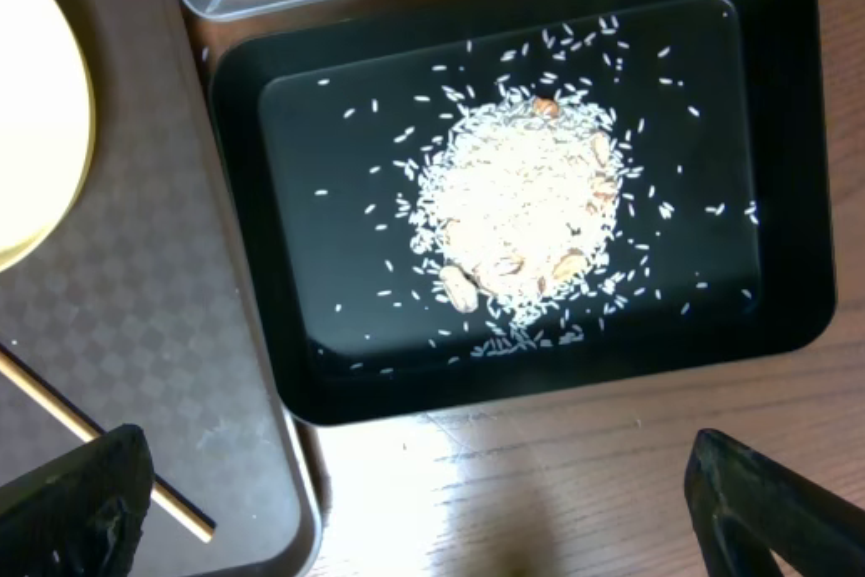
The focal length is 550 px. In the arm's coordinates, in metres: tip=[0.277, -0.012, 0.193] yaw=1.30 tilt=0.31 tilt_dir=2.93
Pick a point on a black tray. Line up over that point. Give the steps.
Black tray: pixel (745, 151)
Spot straight below the gripper: (419, 298)
Gap right in the image ≈ 0.168 m
Gap up in the image ≈ 0.080 m
Image right, in the arm's axes = (cos(yaw), sin(yaw)) = (cos(1.30), sin(1.30)) = (0.267, 0.964)
Image up, in the arm's axes = (-sin(yaw), cos(yaw)) = (-0.964, 0.267)
Move = gap right × image right + gap up × image up = 0.168 × (0.267, 0.964) + 0.080 × (-0.964, 0.267) = (-0.032, 0.183) m
Target = tip + move = (0.277, -0.012) + (-0.032, 0.183) = (0.245, 0.171) m
Length of the move = √((-0.032)² + 0.183²) = 0.186 m
Already lined up (within 0.02 m)? 0.186 ≥ 0.02, so no
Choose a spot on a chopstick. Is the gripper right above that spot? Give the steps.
Chopstick: pixel (76, 422)
Spot straight below the gripper: (419, 298)
Gap right in the image ≈ -0.198 m
Gap up in the image ≈ -0.076 m
Image right, in the arm's axes = (cos(yaw), sin(yaw)) = (cos(1.30), sin(1.30)) = (0.267, 0.964)
Image up, in the arm's axes = (-sin(yaw), cos(yaw)) = (-0.964, 0.267)
Move = gap right × image right + gap up × image up = -0.198 × (0.267, 0.964) + (-0.076) × (-0.964, 0.267) = (0.020, -0.211) m
Target = tip + move = (0.277, -0.012) + (0.020, -0.211) = (0.297, -0.223) m
Length of the move = √(0.020² + (-0.211)²) = 0.212 m
Lined up (within 0.02 m)? 0.212 ≥ 0.02, so no
